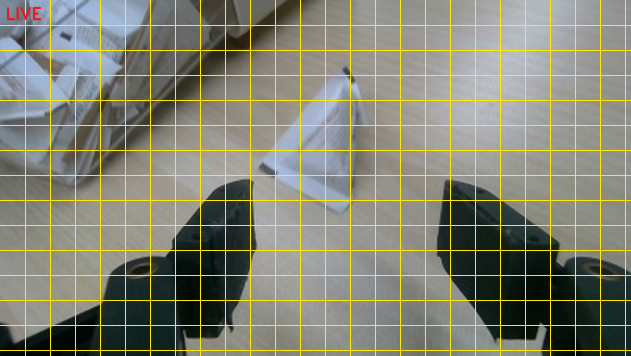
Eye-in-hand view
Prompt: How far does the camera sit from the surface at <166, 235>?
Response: about 14.8 cm

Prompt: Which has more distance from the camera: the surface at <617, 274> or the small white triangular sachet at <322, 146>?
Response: the small white triangular sachet at <322, 146>

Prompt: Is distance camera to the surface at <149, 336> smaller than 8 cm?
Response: yep

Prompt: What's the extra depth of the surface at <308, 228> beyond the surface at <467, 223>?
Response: about 6.2 cm

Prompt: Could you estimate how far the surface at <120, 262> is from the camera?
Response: about 14.2 cm

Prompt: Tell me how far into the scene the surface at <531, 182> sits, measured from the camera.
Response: about 15.2 cm

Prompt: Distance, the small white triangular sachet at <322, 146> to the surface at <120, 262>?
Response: about 10.1 cm

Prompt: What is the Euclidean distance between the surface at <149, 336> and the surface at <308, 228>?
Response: about 10.0 cm

